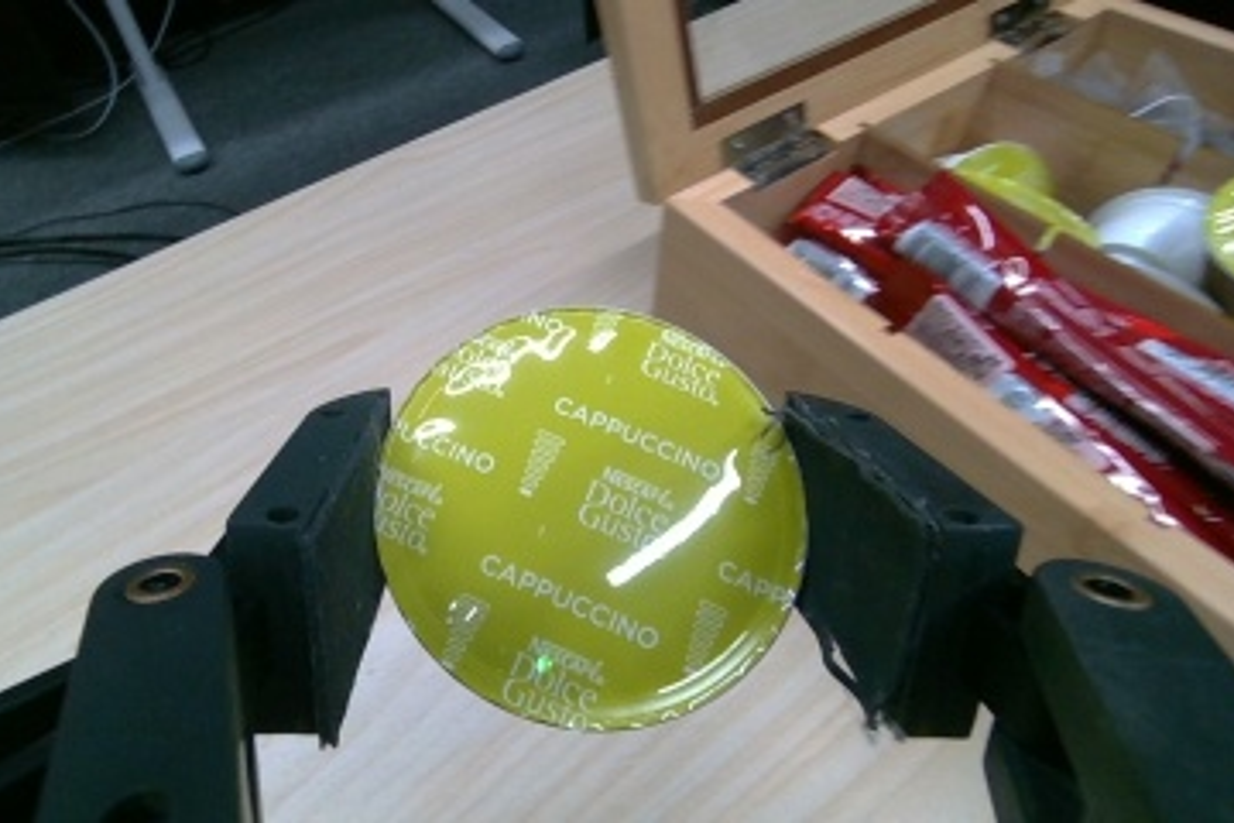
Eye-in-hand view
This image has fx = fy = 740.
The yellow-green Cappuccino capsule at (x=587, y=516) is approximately 4.7 centimetres in width.
